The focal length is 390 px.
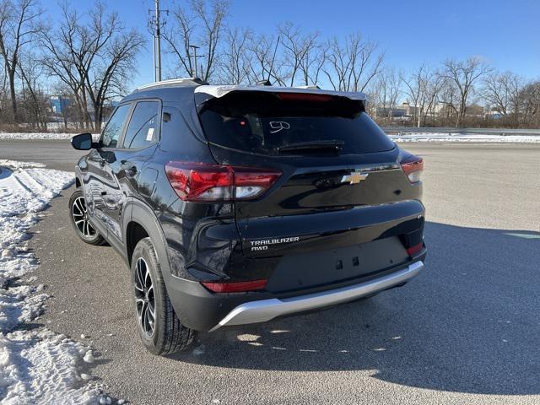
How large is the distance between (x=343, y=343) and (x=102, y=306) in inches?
83.0

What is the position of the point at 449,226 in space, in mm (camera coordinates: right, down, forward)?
(2762, 370, 6070)

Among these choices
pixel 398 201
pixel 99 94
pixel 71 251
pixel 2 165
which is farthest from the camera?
pixel 99 94

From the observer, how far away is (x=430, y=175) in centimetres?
1180

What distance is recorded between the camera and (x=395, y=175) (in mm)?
2736

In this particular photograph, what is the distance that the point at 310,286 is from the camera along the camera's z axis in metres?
2.37

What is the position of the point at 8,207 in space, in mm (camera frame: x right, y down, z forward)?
(-4602, 97, 6945)

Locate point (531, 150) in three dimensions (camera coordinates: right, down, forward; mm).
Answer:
(14556, -2892, 21969)

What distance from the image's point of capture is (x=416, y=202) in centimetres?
292

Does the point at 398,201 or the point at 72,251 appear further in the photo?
the point at 72,251

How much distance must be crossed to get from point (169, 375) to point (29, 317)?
150cm

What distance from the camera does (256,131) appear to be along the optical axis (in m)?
2.40

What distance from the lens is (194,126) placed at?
2428 mm

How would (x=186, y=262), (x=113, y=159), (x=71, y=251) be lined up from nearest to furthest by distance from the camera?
(x=186, y=262), (x=113, y=159), (x=71, y=251)

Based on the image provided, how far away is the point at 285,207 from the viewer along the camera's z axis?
227 centimetres

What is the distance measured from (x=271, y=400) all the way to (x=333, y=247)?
0.98m

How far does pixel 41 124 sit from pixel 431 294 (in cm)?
4856

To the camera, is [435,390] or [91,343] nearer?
[435,390]

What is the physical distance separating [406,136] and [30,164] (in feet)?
105

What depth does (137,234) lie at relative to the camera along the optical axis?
3.10 meters

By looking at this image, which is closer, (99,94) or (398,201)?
(398,201)

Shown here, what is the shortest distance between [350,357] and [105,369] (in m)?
1.66

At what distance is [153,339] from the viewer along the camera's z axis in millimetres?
2664
